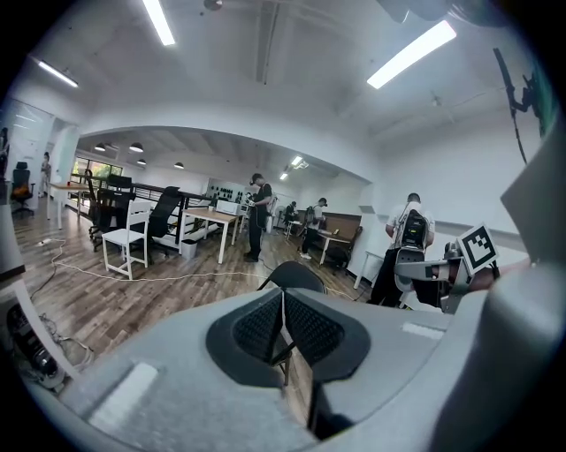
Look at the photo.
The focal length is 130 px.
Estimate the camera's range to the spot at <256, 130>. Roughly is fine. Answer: 201 cm
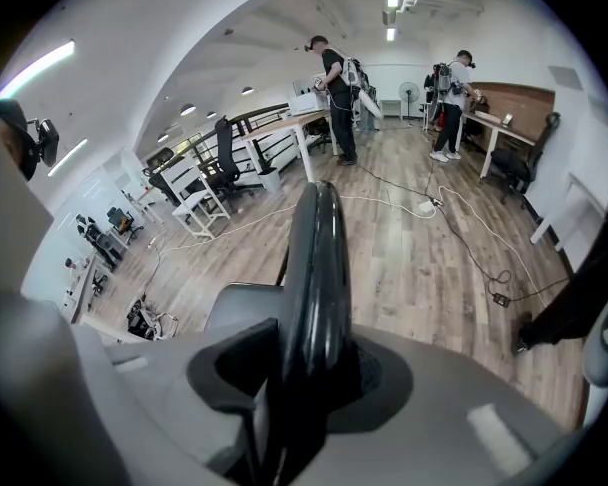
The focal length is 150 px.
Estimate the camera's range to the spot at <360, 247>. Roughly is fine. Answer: 103 cm
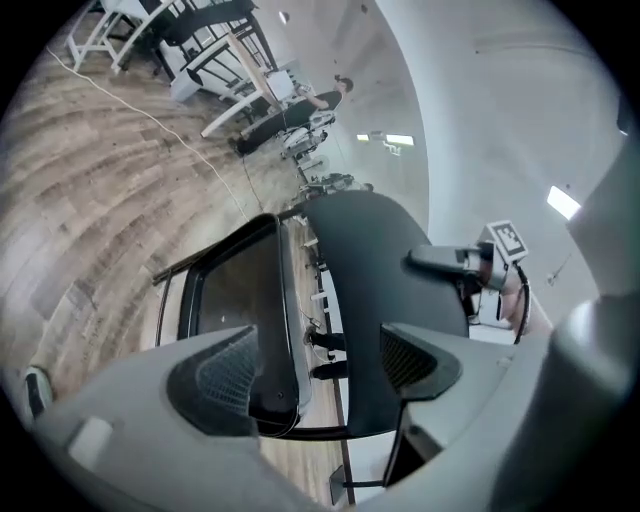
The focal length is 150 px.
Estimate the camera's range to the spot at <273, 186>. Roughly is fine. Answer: 254 cm
